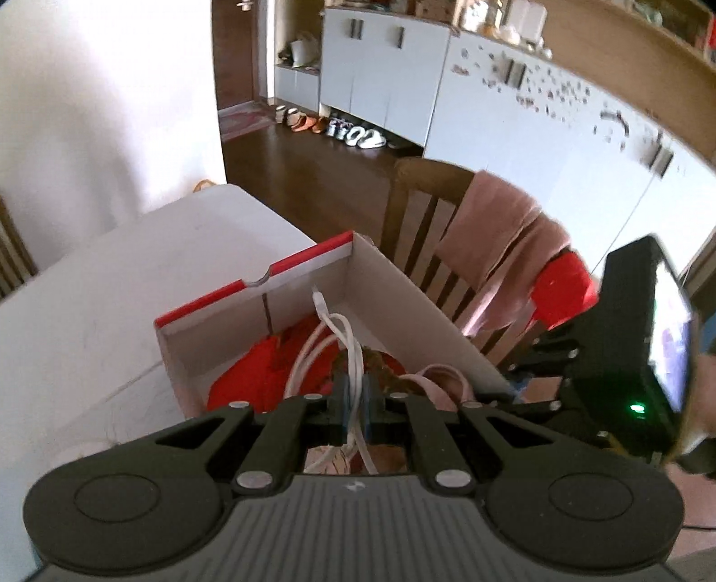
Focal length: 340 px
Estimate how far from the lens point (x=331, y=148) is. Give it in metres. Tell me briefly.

Point (x=331, y=148) sits about 2.13m away.

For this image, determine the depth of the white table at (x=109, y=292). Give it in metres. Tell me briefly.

Around 0.37m.

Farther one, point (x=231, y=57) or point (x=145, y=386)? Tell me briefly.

Point (x=231, y=57) is farther.

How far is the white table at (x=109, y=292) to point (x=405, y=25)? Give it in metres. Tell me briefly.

approx 1.96m

